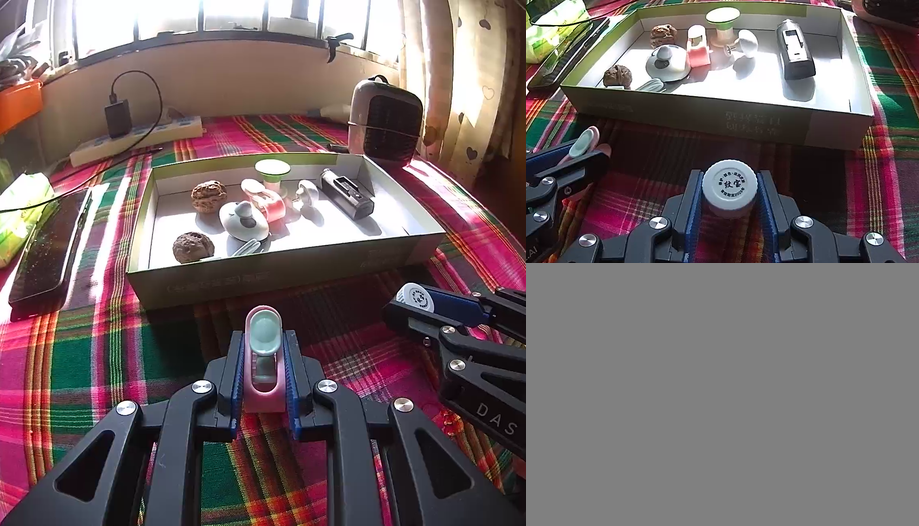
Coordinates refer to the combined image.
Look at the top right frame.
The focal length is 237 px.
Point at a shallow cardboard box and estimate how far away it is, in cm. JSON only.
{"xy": [714, 118], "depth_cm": 14.9}
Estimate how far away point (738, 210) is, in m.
0.102
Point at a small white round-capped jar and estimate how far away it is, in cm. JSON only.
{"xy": [729, 187], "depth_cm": 10.9}
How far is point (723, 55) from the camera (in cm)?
22.5
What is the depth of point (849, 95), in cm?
17.1
